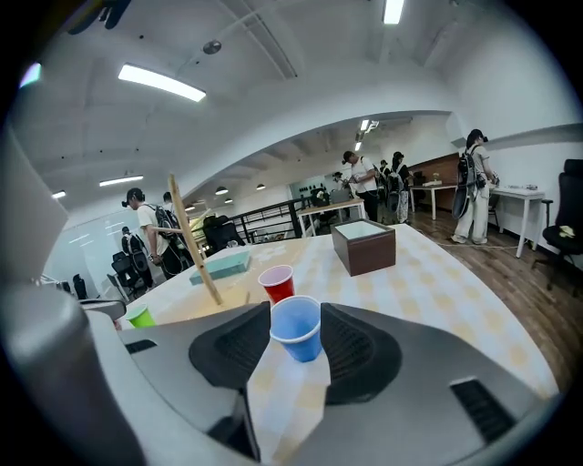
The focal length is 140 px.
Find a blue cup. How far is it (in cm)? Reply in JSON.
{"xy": [296, 314], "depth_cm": 18.7}
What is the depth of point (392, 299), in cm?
22.4
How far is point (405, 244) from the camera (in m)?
0.401
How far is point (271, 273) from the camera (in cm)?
30.8
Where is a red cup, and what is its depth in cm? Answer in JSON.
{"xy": [276, 277], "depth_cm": 30.8}
